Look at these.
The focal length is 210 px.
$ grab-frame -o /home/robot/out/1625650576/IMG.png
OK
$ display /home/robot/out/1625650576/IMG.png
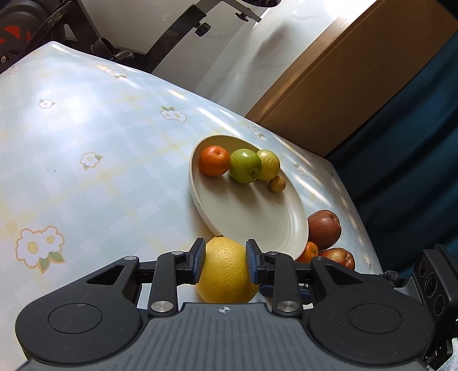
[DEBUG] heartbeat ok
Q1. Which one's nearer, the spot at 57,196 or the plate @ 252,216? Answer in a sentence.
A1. Looking at the spot at 57,196 and the plate @ 252,216, what sits nearer the lens is the spot at 57,196.

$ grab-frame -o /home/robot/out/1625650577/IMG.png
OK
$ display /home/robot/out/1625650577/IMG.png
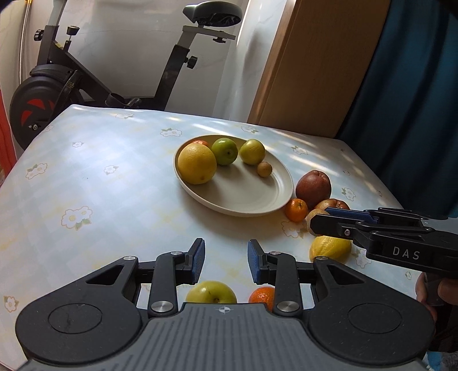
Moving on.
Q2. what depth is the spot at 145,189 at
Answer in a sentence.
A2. Measured from the camera, the spot at 145,189 is 29.6 centimeters away.

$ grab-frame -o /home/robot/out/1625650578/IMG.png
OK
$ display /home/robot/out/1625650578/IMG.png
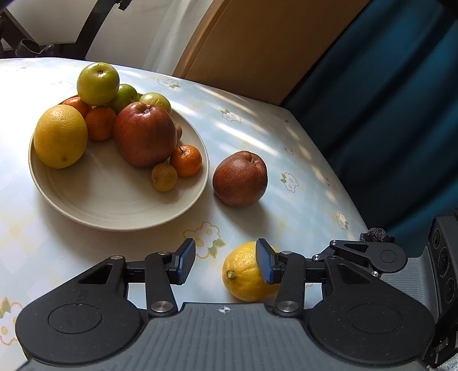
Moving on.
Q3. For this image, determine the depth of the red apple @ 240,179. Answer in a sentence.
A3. Looking through the camera, the red apple @ 240,179 is about 22.0 centimeters away.

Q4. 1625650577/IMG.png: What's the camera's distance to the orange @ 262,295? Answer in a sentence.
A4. The depth at the orange @ 262,295 is 20.0 centimeters.

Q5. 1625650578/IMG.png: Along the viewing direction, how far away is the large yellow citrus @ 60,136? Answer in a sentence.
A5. The distance between the camera and the large yellow citrus @ 60,136 comes out to 13.3 centimeters.

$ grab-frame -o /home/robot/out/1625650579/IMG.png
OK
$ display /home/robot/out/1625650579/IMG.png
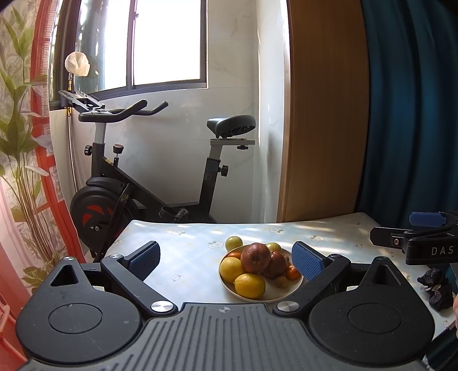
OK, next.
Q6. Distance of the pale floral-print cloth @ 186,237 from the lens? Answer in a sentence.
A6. The range from the camera to the pale floral-print cloth @ 186,237 is 63.2 centimeters.

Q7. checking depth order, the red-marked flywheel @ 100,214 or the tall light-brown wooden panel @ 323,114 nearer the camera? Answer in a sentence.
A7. Looking at the red-marked flywheel @ 100,214 and the tall light-brown wooden panel @ 323,114, the camera sits closer to the tall light-brown wooden panel.

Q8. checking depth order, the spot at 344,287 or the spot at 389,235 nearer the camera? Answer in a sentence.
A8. Between the spot at 344,287 and the spot at 389,235, the one closer to the camera is the spot at 344,287.

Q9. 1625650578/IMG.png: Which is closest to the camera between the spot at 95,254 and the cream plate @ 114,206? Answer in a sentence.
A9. When the spot at 95,254 and the cream plate @ 114,206 are compared by distance to the camera, the closer is the spot at 95,254.

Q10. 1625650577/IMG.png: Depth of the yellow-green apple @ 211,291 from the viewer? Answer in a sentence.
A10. The depth of the yellow-green apple @ 211,291 is 17.3 centimeters.

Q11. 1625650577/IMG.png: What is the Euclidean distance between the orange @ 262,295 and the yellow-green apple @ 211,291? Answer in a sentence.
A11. The estimated distance from the yellow-green apple @ 211,291 to the orange @ 262,295 is 6.0 centimeters.

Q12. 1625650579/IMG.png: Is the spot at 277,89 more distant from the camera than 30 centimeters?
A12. yep

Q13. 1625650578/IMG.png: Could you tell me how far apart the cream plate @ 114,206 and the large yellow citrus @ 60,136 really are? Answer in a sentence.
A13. Taking depth into account, the cream plate @ 114,206 and the large yellow citrus @ 60,136 are 8.1 centimeters apart.

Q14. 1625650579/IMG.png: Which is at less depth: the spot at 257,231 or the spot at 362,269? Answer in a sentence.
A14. Of the spot at 257,231 and the spot at 362,269, the lower depth value goes to the spot at 362,269.

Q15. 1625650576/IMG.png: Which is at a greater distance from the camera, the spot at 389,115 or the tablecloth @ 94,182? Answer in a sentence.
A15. Comparing how far the spot at 389,115 and the tablecloth @ 94,182 are from the camera, the farther is the spot at 389,115.

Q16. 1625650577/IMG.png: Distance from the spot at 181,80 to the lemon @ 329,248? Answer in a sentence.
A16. The Euclidean distance from the lemon @ 329,248 to the spot at 181,80 measures 107.5 centimeters.

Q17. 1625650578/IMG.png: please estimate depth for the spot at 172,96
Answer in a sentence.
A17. The spot at 172,96 lies at roughly 33.6 centimeters from the camera.

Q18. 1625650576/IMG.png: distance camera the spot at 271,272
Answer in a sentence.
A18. The spot at 271,272 has a depth from the camera of 10.3 centimeters.

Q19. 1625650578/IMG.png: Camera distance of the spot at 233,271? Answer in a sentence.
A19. Looking through the camera, the spot at 233,271 is about 15.3 centimeters away.

